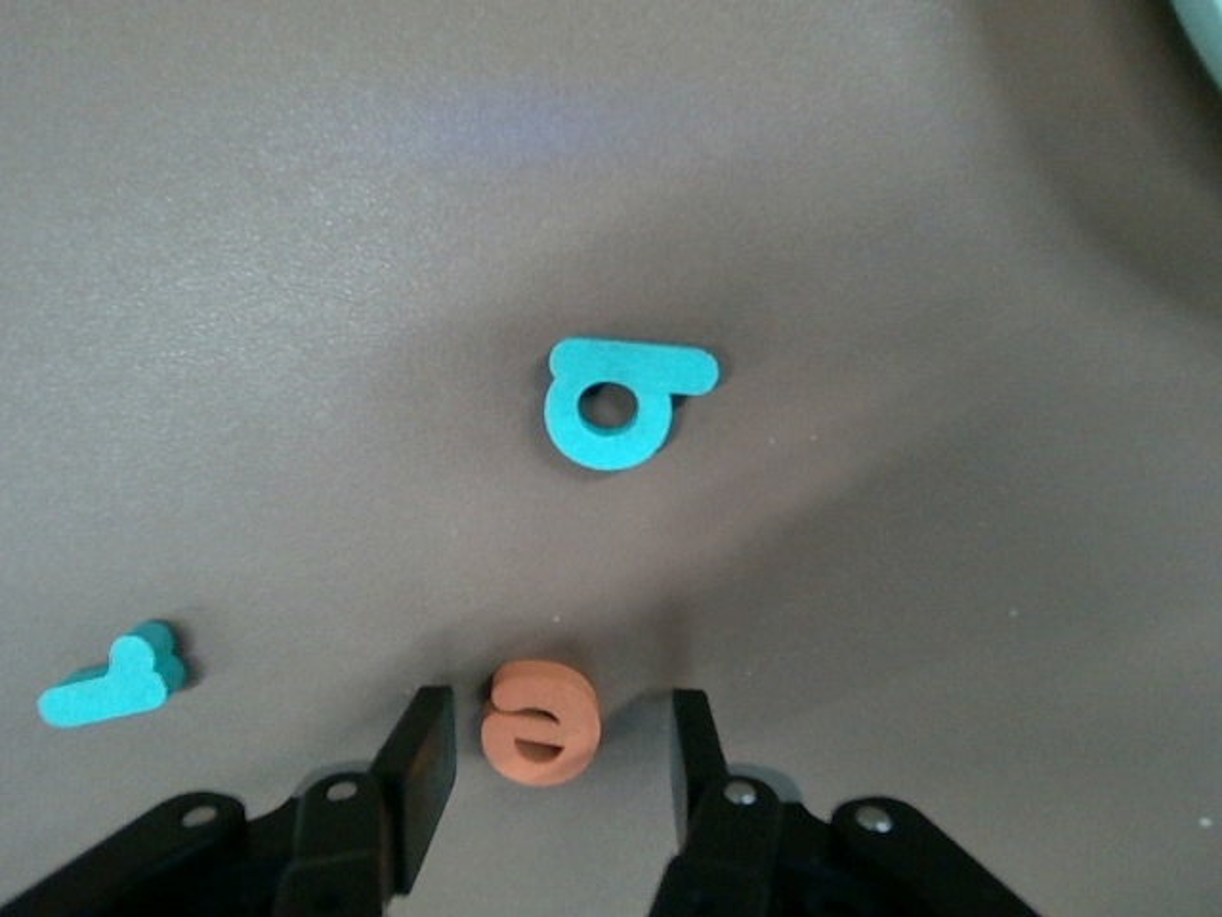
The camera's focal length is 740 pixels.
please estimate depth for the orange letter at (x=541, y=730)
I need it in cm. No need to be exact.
It's about 15 centimeters away.
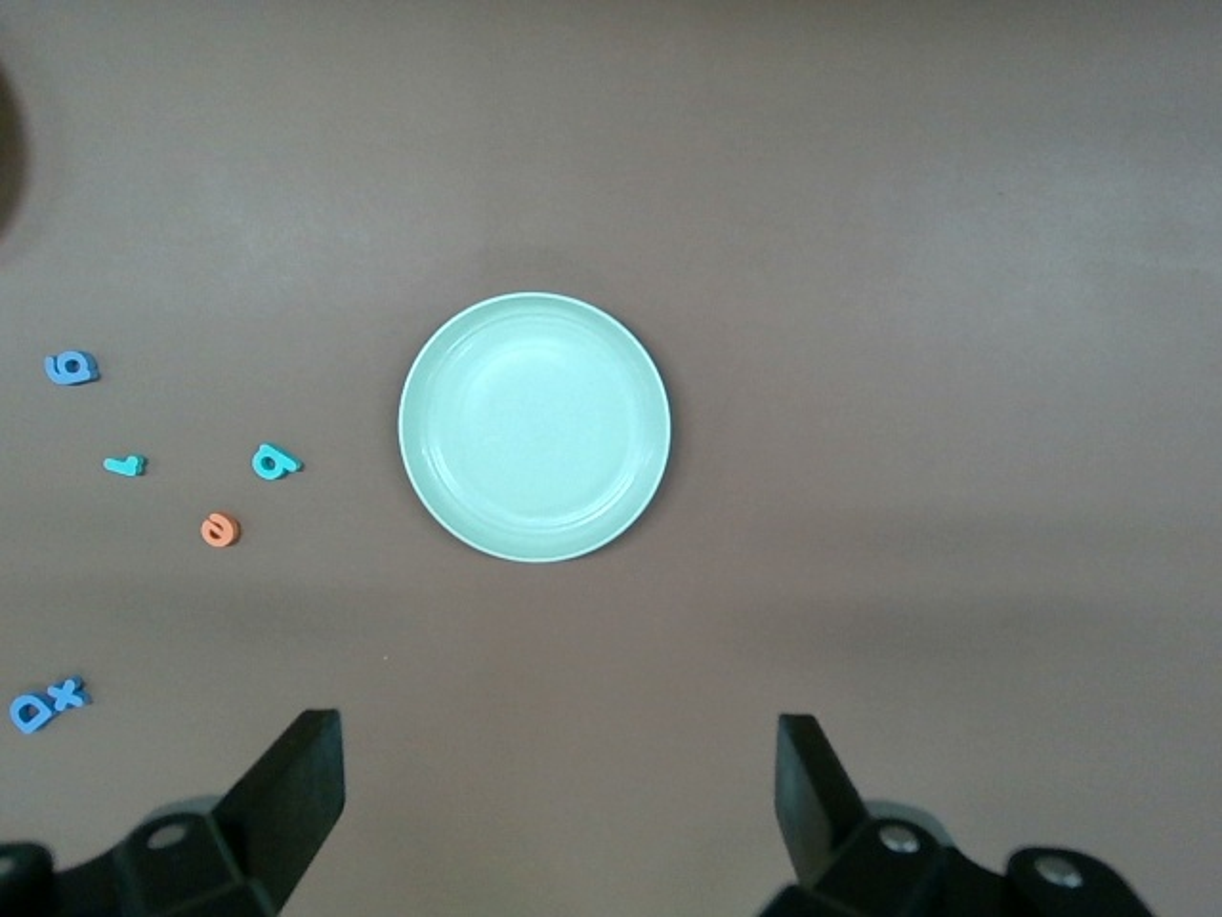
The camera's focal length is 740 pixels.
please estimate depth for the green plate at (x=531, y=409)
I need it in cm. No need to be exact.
It's about 56 centimeters away.
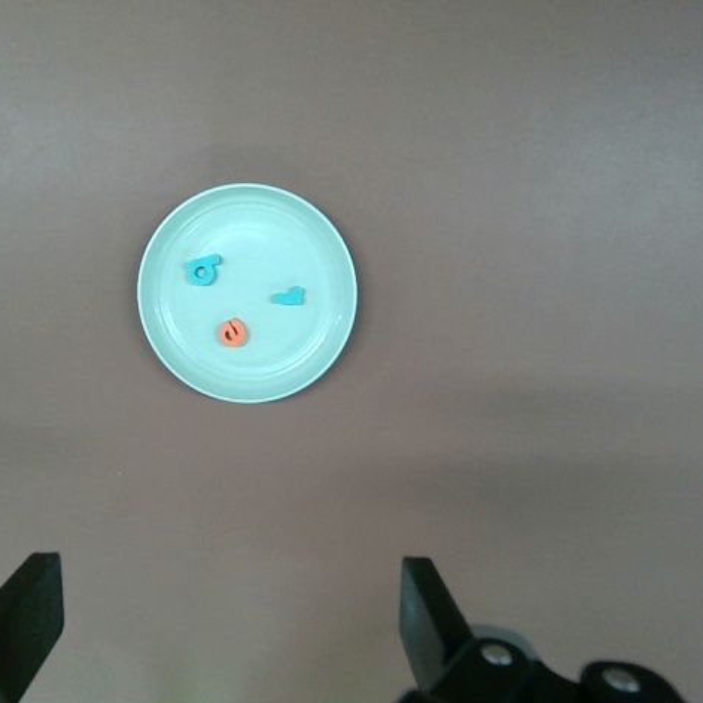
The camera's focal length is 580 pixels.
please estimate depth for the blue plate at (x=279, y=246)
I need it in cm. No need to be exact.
It's about 53 centimeters away.
